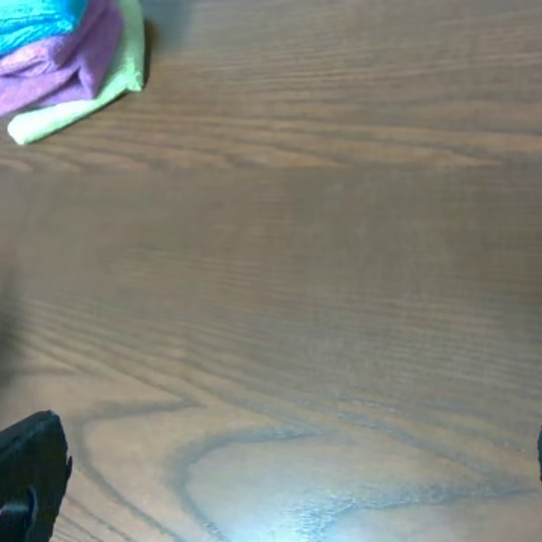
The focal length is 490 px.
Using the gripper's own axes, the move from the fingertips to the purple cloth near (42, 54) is 21.7 cm left, 6.6 cm up and 37.8 cm forward.
